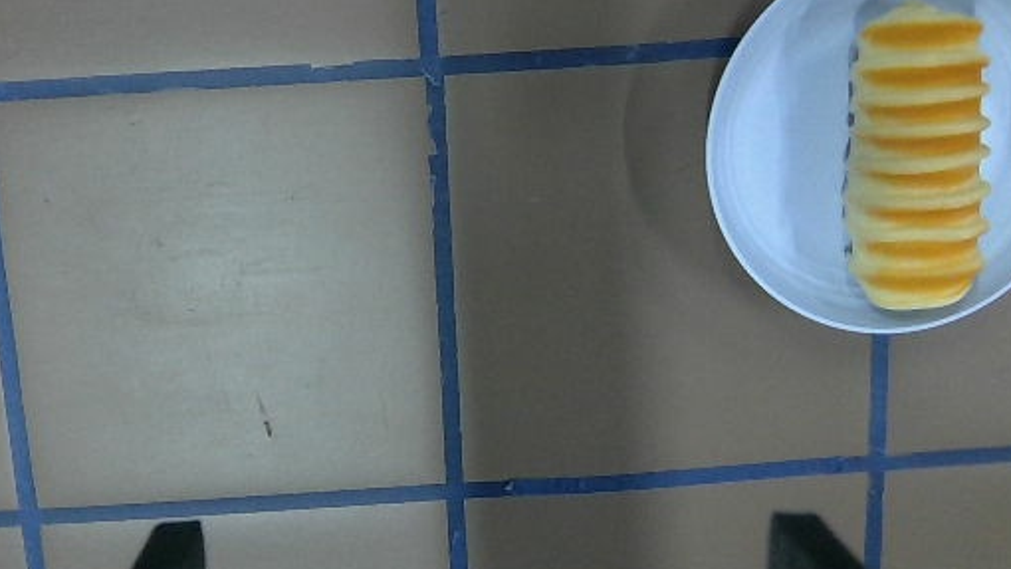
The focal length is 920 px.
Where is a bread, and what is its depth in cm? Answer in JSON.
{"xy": [916, 167], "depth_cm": 44.6}
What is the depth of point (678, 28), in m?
0.479
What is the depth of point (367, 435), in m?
0.515
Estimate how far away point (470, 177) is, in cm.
49.1
